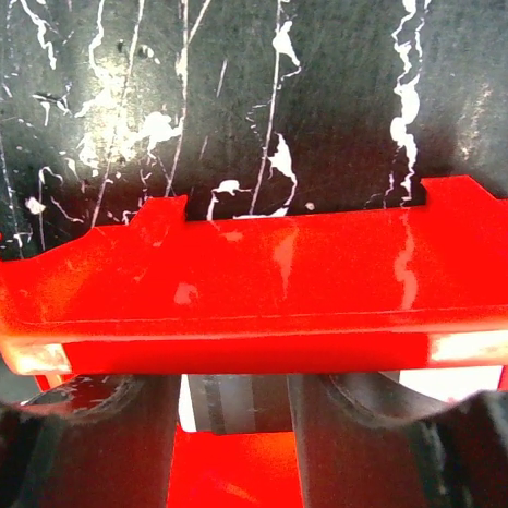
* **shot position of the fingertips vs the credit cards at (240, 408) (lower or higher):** higher
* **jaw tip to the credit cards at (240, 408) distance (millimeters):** 48
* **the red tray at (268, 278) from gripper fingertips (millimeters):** 50
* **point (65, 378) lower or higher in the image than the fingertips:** lower
